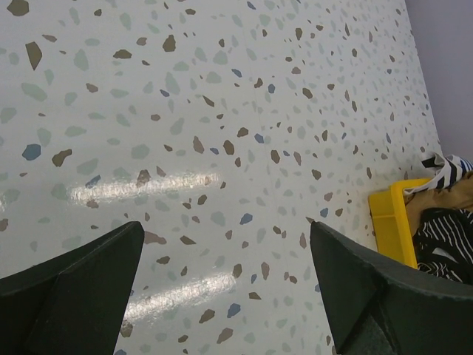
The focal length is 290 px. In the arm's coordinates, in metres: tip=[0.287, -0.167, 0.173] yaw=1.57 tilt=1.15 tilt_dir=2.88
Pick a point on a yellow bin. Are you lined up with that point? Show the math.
Yellow bin: pixel (386, 203)
Going straight down, the gripper lands at: (148, 237)
Offset right in the picture ≈ 0.350 m
Offset up in the picture ≈ 0.056 m
Picture right, in the arm's axes = (cos(yaw), sin(yaw)) = (cos(1.57), sin(1.57)) = (0.001, 1.000)
Picture up, in the arm's axes = (-sin(yaw), cos(yaw)) = (-1.000, 0.001)
Move = offset right * picture right + offset up * picture up = 0.350 * (0.001, 1.000) + 0.056 * (-1.000, 0.001) = (-0.056, 0.350) m
Target = tip + move = (0.287, -0.167) + (-0.056, 0.350) = (0.231, 0.183) m
Distance to move = sqrt((-0.056)^2 + 0.350^2) = 0.354 m
Lined up (within 0.02 m)? 0.354 >= 0.02, so no
